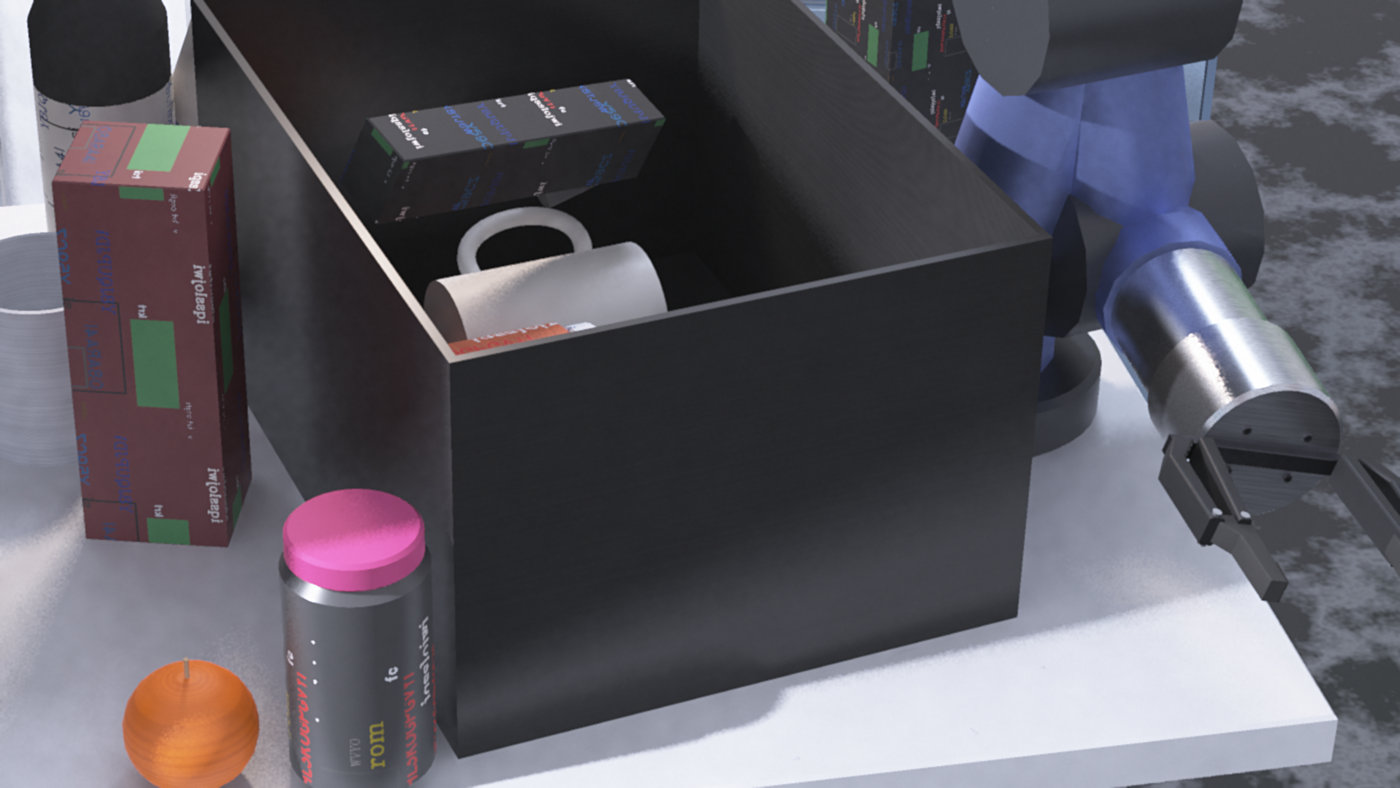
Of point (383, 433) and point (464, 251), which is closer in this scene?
point (383, 433)

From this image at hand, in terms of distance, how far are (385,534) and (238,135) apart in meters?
0.320

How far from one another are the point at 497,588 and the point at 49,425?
34.8 centimetres

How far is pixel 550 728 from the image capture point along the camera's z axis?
1532 millimetres

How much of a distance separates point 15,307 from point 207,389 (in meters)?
0.200

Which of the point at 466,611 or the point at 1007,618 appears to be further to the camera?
the point at 1007,618

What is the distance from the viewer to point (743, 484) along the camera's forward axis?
1.505 metres

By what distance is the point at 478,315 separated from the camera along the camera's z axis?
1.714 m

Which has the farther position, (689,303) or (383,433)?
(689,303)

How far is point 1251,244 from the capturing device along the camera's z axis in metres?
1.693

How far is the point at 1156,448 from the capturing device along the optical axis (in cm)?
175.9

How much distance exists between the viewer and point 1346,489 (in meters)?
1.561

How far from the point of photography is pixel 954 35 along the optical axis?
6.158 ft

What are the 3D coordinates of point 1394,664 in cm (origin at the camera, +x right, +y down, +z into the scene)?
(56.2, 21.9, 260.3)

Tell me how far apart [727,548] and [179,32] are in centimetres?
109.6

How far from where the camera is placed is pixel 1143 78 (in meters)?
1.586

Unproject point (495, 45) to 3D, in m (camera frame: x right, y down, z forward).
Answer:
(-0.114, -0.194, 1.796)
